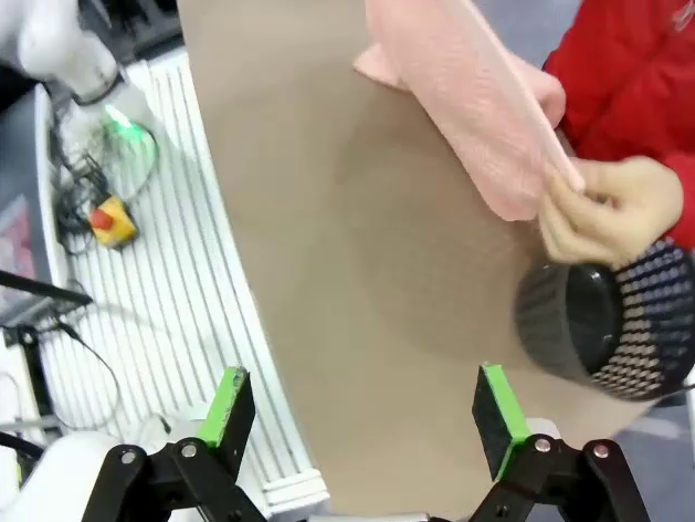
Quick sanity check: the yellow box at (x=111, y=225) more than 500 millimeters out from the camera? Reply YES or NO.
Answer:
YES
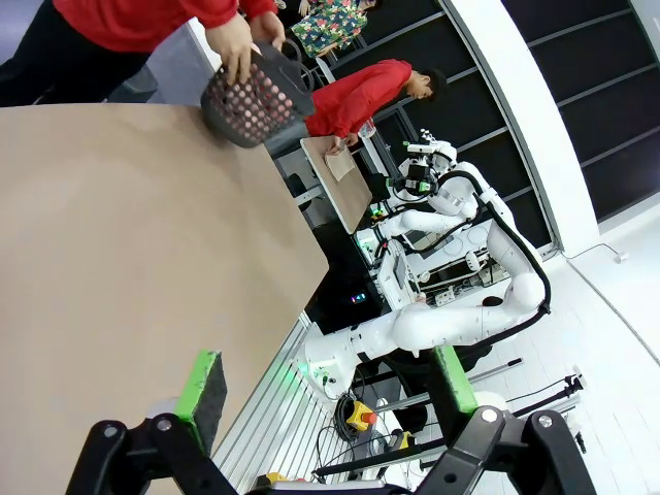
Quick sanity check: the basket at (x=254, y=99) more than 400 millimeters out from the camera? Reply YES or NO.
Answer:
YES
